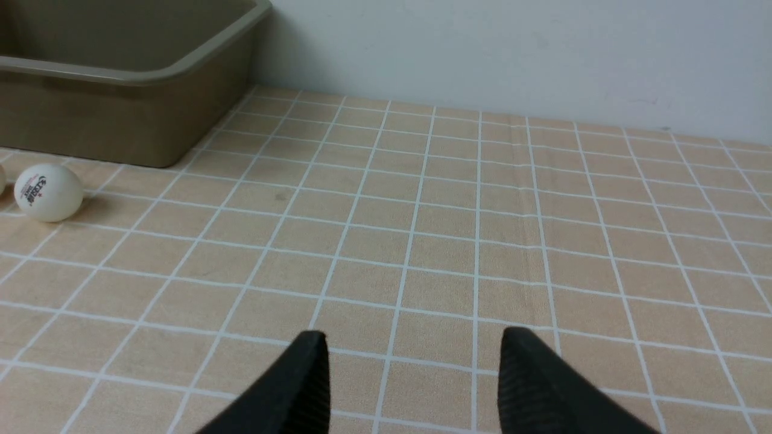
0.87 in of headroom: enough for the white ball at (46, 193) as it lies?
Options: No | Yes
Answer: No
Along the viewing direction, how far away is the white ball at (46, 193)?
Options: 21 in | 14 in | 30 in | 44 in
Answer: 14 in
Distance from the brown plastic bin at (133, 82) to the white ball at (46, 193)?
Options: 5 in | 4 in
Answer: 4 in
